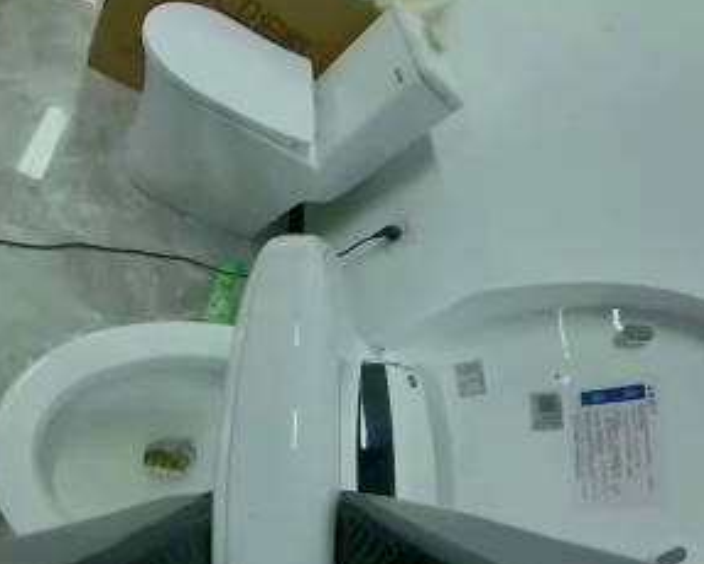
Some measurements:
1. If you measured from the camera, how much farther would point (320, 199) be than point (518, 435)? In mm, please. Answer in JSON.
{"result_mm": 504}
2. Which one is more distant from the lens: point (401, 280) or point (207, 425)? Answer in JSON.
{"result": "point (401, 280)"}
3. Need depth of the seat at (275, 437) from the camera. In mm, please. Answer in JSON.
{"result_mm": 95}
